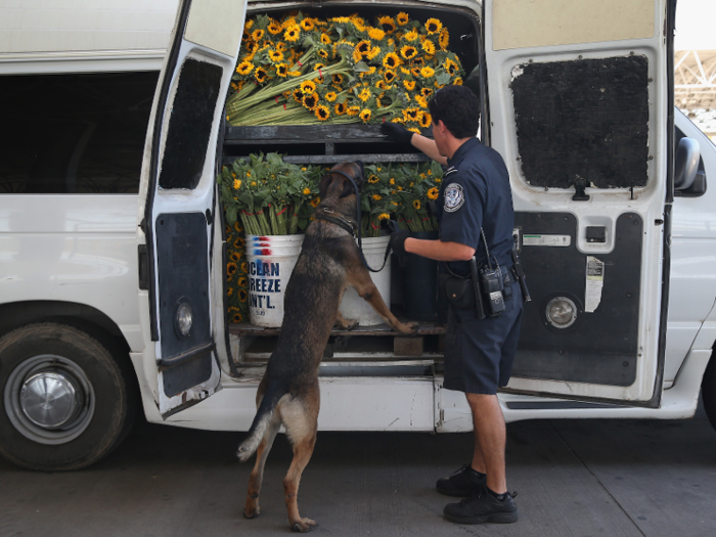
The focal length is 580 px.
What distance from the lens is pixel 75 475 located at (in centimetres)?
343

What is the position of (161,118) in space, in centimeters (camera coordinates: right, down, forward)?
(-91, -69, 268)

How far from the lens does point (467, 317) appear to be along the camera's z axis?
9.12 ft

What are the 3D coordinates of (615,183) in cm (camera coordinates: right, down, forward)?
(129, -42, 291)

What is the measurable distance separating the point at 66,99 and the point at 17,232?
2.60 feet

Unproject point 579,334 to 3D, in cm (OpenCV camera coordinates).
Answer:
(115, 34, 302)

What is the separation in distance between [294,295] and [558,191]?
1490mm

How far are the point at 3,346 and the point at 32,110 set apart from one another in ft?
4.41

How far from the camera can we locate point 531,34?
285 centimetres

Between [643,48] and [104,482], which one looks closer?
[643,48]

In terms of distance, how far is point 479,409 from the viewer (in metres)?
2.81

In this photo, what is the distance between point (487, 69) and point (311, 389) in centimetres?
184

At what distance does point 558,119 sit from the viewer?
9.62 feet

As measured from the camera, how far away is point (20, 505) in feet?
10.1

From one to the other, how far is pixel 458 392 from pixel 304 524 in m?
1.07

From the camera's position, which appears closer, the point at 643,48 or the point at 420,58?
the point at 643,48

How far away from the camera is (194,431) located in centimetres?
416

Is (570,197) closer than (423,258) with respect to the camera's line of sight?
Yes

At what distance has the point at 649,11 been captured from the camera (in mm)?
2664

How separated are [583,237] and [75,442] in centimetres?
305

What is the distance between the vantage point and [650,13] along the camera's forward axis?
8.73ft
